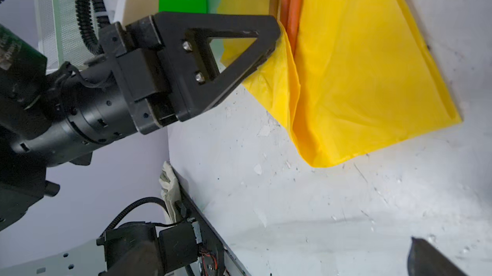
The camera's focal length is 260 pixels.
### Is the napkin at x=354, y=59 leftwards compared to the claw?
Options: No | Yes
No

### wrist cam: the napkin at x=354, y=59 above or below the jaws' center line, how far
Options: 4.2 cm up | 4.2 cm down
4.2 cm up

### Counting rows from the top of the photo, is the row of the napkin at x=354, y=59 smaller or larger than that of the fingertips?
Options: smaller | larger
smaller

